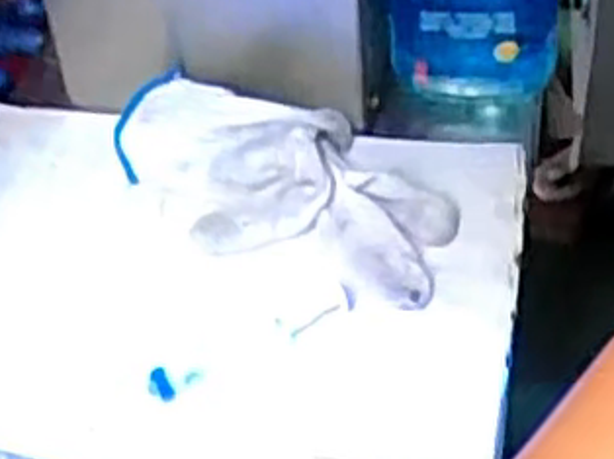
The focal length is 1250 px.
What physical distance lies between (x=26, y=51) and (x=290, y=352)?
0.359 meters

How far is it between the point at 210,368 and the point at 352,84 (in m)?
0.181

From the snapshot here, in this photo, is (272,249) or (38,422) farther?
(272,249)

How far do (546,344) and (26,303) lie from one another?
2.685 ft

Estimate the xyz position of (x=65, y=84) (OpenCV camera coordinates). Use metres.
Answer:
(-0.136, -0.081, 0.697)

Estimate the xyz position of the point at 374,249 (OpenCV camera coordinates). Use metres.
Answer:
(0.033, 0.009, 0.605)

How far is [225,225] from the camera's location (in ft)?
2.023

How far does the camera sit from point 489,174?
2.079 ft

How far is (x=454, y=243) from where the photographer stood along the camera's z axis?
1.996 ft

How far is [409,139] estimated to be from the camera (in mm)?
659

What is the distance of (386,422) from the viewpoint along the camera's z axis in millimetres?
548

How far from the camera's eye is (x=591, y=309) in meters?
1.379

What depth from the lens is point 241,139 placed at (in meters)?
0.622

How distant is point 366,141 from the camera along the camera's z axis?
25.81 inches

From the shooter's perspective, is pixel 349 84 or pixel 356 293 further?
pixel 349 84

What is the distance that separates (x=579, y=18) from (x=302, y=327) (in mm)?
989

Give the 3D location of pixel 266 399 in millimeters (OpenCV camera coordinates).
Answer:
(-18, 75, 554)

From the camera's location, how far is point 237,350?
22.38 inches

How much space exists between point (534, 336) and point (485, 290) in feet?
2.552

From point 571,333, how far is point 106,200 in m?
0.806
